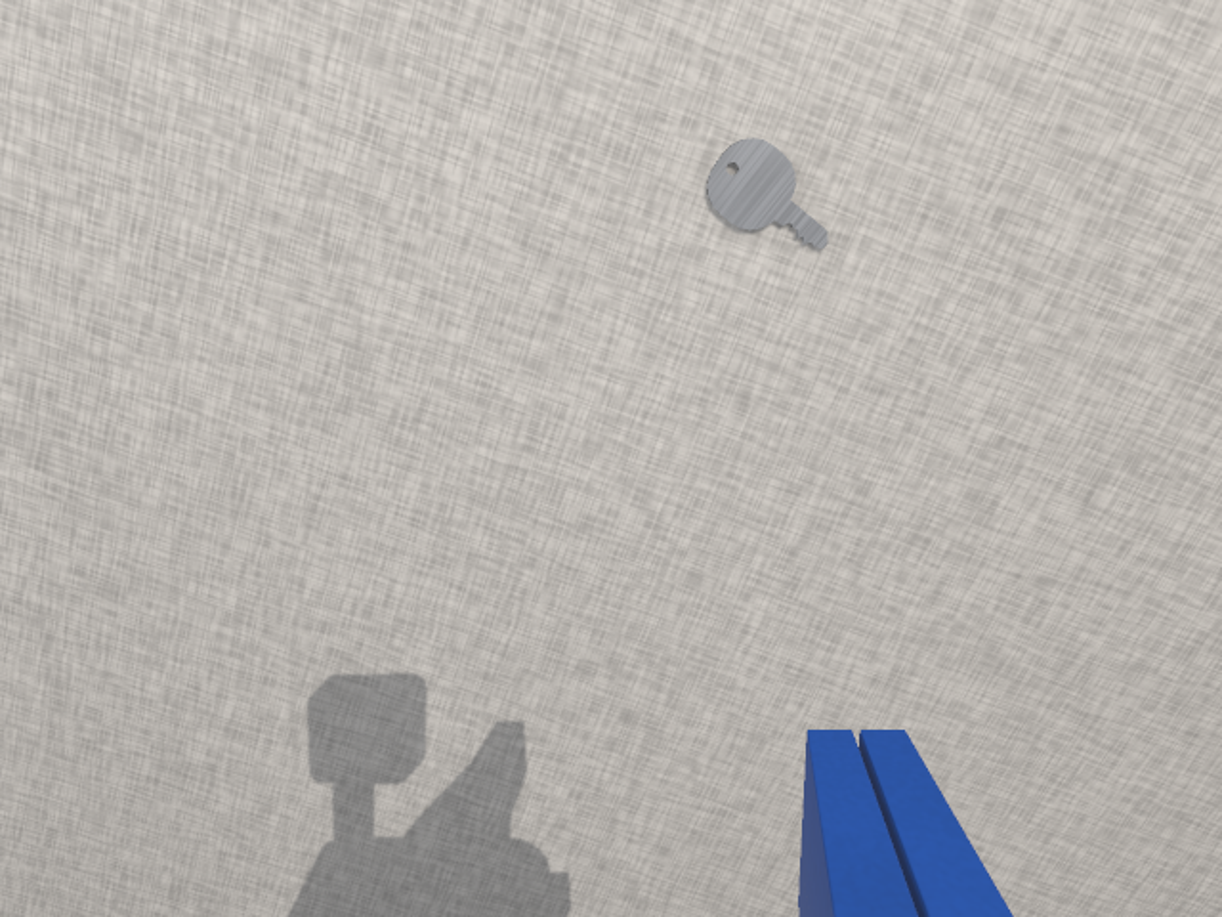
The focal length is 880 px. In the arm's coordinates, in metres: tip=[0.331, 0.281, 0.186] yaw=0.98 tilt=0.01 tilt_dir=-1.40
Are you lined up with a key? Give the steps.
Key: pixel (760, 190)
Spot straight below the gripper: (712, 352)
Gap right in the picture: about 0.015 m
Gap up in the picture: about 0.055 m
Picture right, in the arm's axes = (cos(yaw), sin(yaw)) = (cos(0.98), sin(0.98)) = (0.557, 0.830)
Picture up, in the arm's axes = (-sin(yaw), cos(yaw)) = (-0.830, 0.557)
Move = gap right * picture right + gap up * picture up = 0.015 * (0.557, 0.830) + 0.055 * (-0.830, 0.557) = (-0.037, 0.043) m
Goal = tip + move = (0.331, 0.281) + (-0.037, 0.043) = (0.294, 0.324) m
Length of the move = sqrt((-0.037)^2 + 0.043^2) = 0.057 m
Lined up (within 0.02 m)? 0.057 >= 0.02, so no
